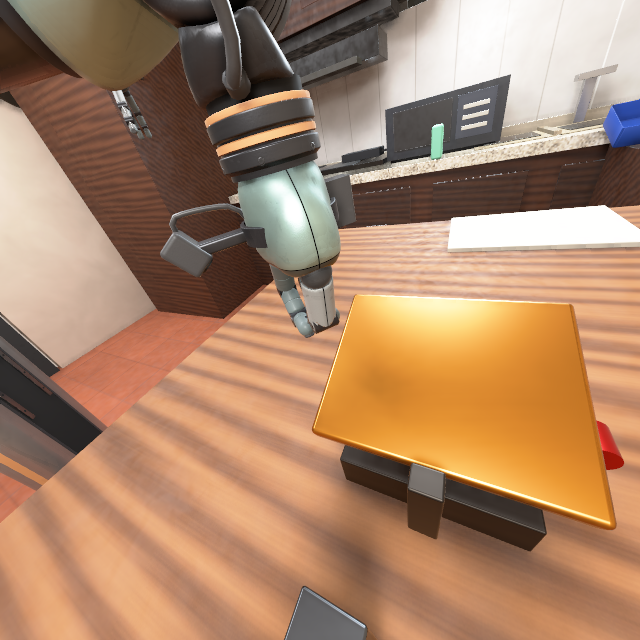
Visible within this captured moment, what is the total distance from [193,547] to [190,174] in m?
2.29

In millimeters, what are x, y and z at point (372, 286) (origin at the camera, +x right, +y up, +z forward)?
(143, 91, 681)

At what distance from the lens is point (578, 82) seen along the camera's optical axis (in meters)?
1.48

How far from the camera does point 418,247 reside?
2.726 feet

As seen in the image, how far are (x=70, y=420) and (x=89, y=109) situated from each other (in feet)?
6.34

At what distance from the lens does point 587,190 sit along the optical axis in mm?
1329

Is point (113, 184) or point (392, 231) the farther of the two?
point (113, 184)

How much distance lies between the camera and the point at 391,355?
10.54 inches

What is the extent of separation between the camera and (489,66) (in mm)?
1580

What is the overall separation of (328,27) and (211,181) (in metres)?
1.29

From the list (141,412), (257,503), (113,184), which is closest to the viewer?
(257,503)

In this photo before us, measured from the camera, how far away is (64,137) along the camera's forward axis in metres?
1.78

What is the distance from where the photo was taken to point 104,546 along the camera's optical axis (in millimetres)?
301

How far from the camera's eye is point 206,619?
235 millimetres

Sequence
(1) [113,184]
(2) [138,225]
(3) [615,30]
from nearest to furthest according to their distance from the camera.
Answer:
(3) [615,30] → (1) [113,184] → (2) [138,225]

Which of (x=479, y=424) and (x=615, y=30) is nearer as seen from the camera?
(x=479, y=424)

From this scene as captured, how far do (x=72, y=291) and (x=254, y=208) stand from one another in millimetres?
2967

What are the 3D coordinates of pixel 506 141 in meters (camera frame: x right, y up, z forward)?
(1.085, 1.039, 1.460)

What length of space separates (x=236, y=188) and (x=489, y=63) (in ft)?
6.64

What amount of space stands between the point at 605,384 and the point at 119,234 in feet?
9.75

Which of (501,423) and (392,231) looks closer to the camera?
(501,423)

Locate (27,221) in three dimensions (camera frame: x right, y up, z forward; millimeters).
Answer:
(-2251, 758, 1932)

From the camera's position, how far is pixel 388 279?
69.5cm
